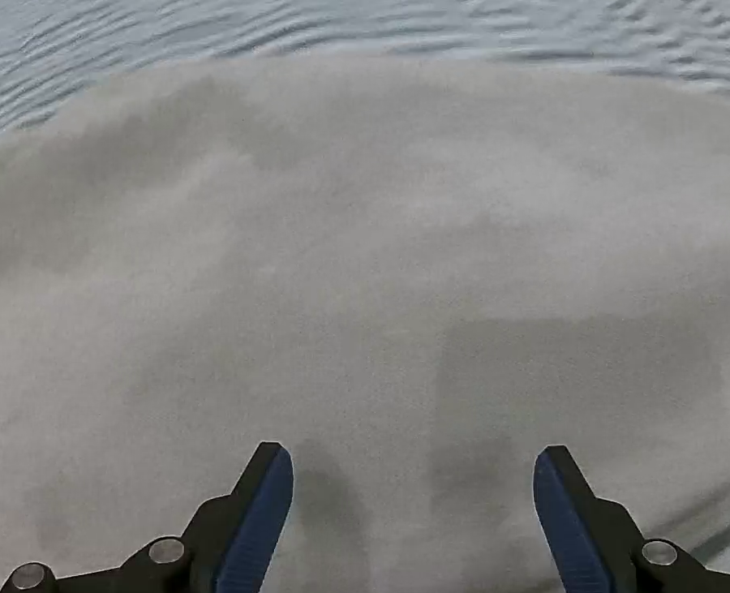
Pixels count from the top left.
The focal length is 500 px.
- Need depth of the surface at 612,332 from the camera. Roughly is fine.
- 15 cm
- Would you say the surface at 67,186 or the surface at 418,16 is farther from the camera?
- The surface at 418,16
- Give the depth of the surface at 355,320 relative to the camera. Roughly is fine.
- 16 cm
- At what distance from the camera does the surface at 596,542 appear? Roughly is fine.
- 7 cm
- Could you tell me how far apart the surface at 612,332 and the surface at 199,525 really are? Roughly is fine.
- 14 cm
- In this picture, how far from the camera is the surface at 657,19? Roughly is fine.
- 29 cm
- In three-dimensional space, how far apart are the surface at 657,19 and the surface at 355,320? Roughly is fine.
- 34 cm
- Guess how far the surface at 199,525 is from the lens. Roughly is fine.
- 8 cm
